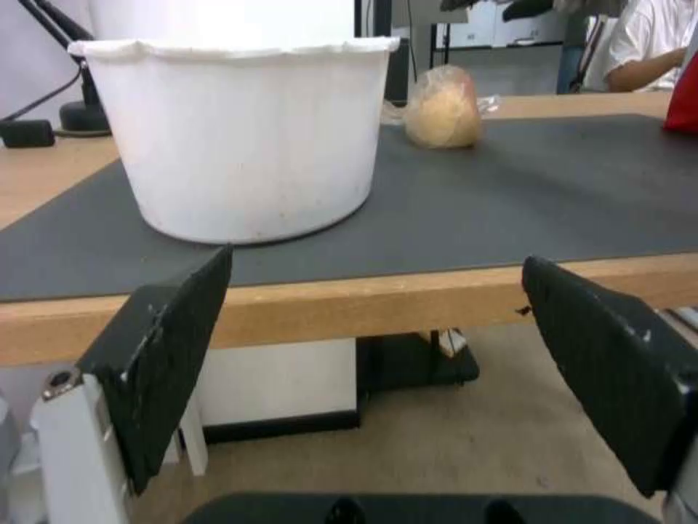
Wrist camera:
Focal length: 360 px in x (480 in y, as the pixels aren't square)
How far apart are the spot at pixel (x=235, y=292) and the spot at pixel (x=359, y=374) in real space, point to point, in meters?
0.960 m

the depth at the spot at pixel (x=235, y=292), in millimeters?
207 mm

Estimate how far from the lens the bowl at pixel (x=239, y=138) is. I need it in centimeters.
20.4 cm

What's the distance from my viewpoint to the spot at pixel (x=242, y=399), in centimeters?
106.2 cm

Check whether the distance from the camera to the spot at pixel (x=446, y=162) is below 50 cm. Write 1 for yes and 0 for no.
1

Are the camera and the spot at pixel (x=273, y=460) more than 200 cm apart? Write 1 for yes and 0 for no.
0

